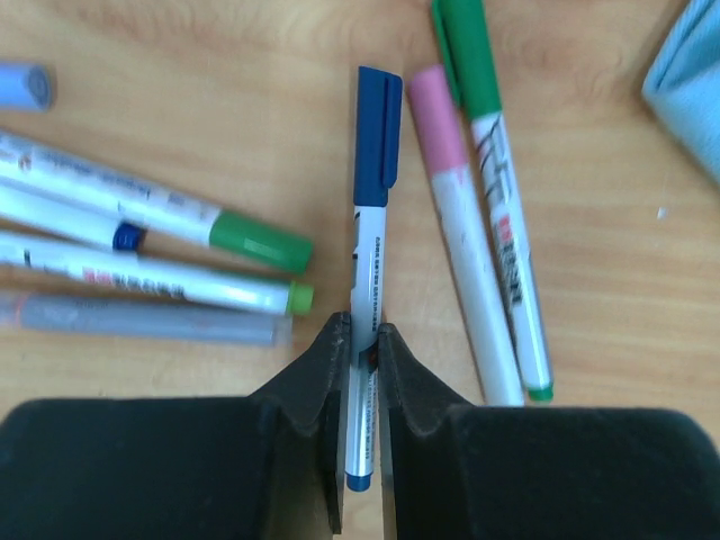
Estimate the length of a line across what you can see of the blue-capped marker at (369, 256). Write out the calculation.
Actual span: about 13.6 cm
Edge pixels: (355, 491), (381, 71)
Span in pixels = sqrt((381 - 355)^2 + (491 - 71)^2) = 421 px
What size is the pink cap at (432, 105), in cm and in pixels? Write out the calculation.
Actual span: about 3.0 cm
Edge pixels: (424, 71), (448, 168)
Span in pixels = sqrt((448 - 424)^2 + (168 - 71)^2) = 100 px
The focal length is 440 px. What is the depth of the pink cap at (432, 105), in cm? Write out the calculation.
Depth = focal length * actual span / span in pixels = 440 * 3.0 / 100 = 13.2 cm
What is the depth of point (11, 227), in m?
0.134
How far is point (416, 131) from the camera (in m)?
0.142
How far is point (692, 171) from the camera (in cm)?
15.2
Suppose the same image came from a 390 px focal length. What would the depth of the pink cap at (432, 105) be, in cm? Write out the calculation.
Depth = focal length * actual span / span in pixels = 390 * 3.0 / 100 = 11.7 cm
